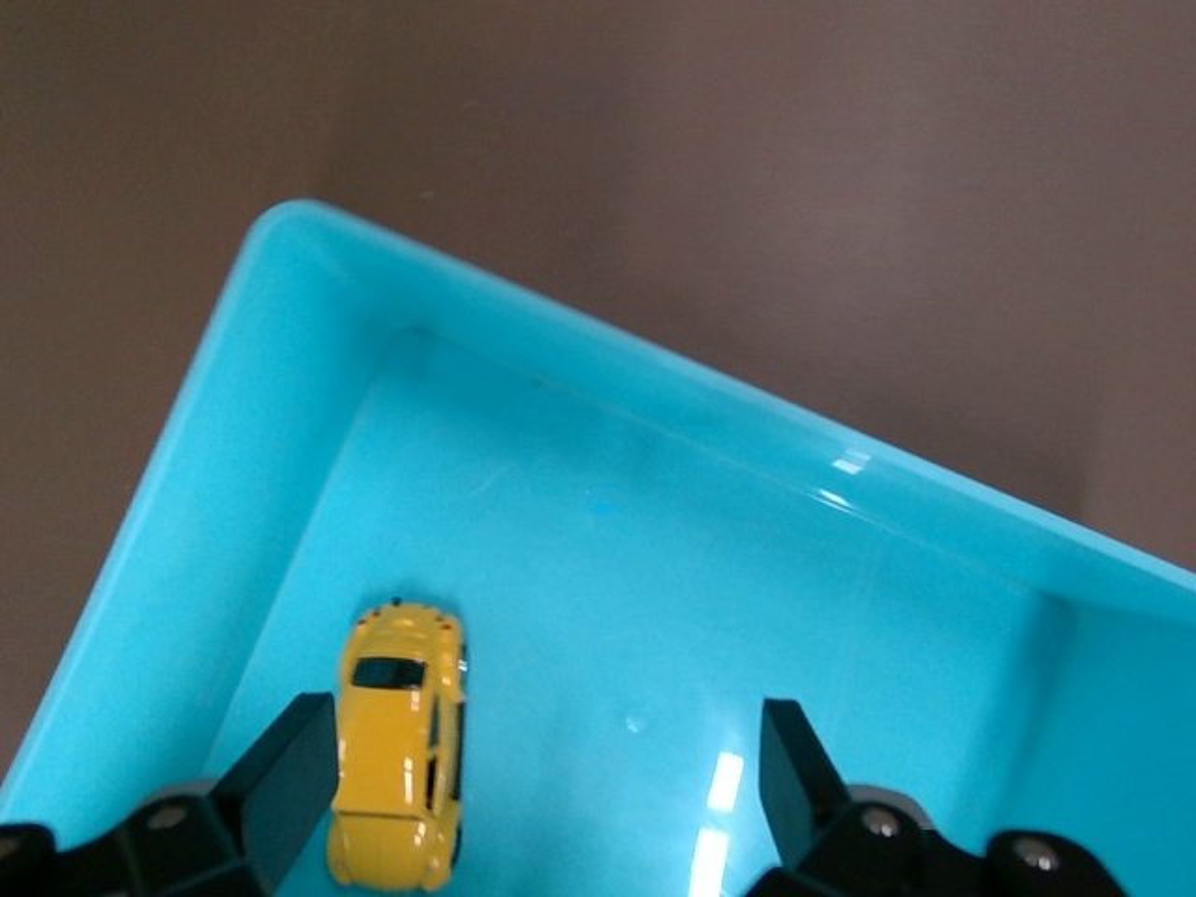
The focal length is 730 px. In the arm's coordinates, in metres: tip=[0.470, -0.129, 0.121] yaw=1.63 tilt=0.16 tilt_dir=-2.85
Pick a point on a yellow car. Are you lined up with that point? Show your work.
Yellow car: at (398, 740)
Spot straight below the gripper: (584, 612)
Gap right in the picture ≈ -0.064 m
Gap up in the picture ≈ -0.039 m
Picture right, in the arm's axes = (cos(yaw), sin(yaw)) = (cos(1.63), sin(1.63)) = (-0.059, 0.998)
Picture up, in the arm's axes = (-sin(yaw), cos(yaw)) = (-0.998, -0.059)
Move = gap right × picture right + gap up × picture up = -0.064 × (-0.059, 0.998) + (-0.039) × (-0.998, -0.059) = (0.043, -0.062) m
Goal = tip + move = (0.470, -0.129) + (0.043, -0.062) = (0.513, -0.191) m
Distance to move = √(0.043² + (-0.062)²) = 0.075 m
Lined up (within 0.02 m)? 0.075 ≥ 0.02, so no
